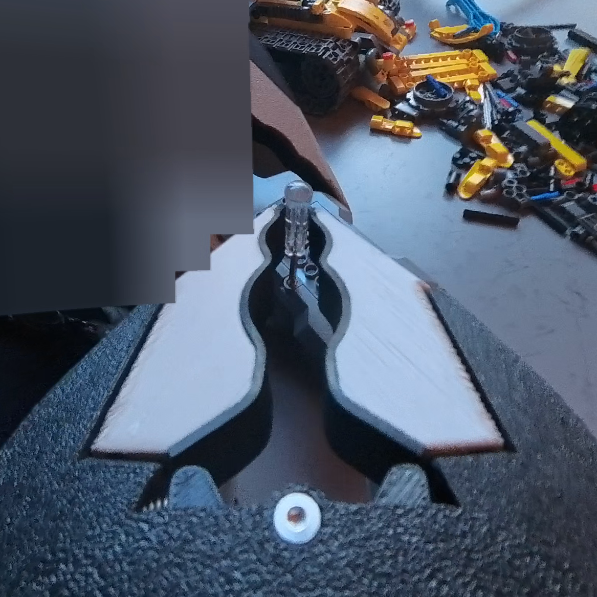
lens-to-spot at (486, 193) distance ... 25.0 centimetres.
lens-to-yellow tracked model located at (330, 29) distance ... 29.3 centimetres.
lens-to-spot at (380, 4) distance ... 33.2 centimetres.
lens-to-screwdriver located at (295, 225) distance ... 13.4 centimetres.
